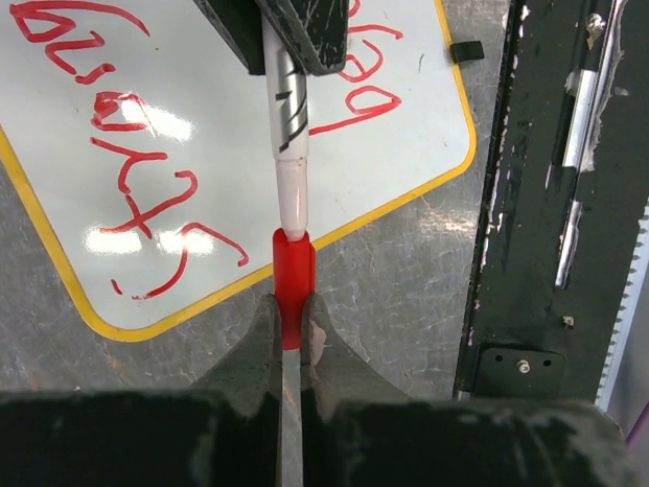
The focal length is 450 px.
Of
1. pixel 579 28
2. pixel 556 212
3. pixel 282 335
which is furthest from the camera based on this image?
pixel 556 212

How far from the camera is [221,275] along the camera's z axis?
22.8 centimetres

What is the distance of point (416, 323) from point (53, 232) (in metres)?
0.303

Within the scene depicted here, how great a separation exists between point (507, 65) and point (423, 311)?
0.207m

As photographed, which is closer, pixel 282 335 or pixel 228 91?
pixel 282 335

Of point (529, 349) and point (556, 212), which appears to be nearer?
point (556, 212)

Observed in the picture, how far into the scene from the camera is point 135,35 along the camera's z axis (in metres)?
0.202

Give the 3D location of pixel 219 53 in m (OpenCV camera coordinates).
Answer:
(-0.053, -0.096, 0.224)

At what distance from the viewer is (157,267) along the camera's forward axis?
21.0 centimetres

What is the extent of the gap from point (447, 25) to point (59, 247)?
298 millimetres

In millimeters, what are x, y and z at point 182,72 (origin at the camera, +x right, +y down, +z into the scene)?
(-69, -83, 214)

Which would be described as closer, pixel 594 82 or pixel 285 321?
pixel 285 321

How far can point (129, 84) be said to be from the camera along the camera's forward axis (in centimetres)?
20.1

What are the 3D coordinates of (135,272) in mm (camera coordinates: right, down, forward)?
(-88, 13, 205)

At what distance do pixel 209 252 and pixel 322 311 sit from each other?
0.119 metres

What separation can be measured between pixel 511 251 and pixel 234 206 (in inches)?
9.78

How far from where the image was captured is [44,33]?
0.182 m

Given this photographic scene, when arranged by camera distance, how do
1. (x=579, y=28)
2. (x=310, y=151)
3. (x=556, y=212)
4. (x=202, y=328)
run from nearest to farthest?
(x=310, y=151) < (x=579, y=28) < (x=556, y=212) < (x=202, y=328)

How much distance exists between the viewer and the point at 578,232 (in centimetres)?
36.6

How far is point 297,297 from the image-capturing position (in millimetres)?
134

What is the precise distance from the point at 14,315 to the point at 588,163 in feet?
1.759

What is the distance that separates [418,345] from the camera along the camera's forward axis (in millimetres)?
410

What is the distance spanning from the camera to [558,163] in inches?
13.99
